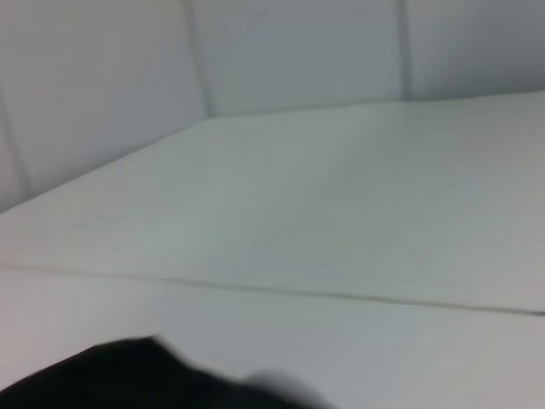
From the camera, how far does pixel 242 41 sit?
3.575ft

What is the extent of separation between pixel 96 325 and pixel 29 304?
0.338 feet

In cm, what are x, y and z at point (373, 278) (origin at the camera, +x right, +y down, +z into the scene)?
(7.4, 5.4, 44.3)

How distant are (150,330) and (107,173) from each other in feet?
1.89

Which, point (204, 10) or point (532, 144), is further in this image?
point (204, 10)

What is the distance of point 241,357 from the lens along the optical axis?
38.5 centimetres

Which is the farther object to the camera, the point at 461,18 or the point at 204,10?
the point at 204,10

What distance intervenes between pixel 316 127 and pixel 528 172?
0.44 m

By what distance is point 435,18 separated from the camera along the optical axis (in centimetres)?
88.2

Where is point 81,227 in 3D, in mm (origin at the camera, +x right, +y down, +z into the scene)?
(-224, 27, 725)

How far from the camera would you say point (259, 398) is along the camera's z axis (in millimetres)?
336

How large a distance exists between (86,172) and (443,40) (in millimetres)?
596

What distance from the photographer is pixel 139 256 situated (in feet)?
1.95

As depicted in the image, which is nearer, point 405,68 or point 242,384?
point 242,384

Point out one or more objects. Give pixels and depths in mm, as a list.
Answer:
- shirt (146,393): 371 mm

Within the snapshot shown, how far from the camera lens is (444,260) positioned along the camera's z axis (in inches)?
17.53

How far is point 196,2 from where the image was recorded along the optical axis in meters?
1.11

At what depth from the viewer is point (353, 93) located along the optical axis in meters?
1.01
